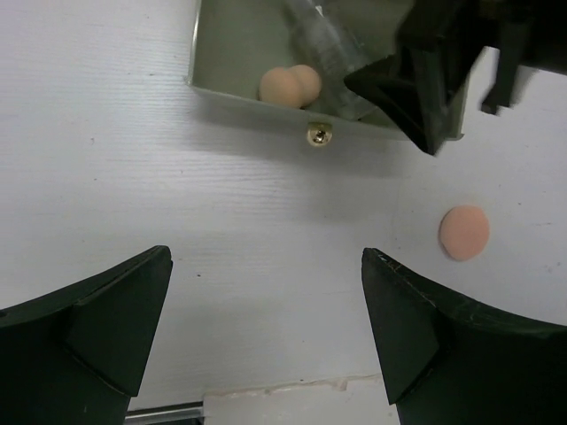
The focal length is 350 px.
In this photo, of the spot at [427, 157] and the spot at [367, 62], the more distant one is the spot at [427, 157].
Of the pair the spot at [265, 70] and the spot at [496, 238], the one farther out is the spot at [496, 238].
Going straight from the spot at [496, 238] to the spot at [367, 62] covers 0.25 m.
The distance between the lens and the spot at [118, 171] is 0.29 m.
The segment joining the spot at [427, 157] and the spot at [392, 164] has a length of 0.04 m.
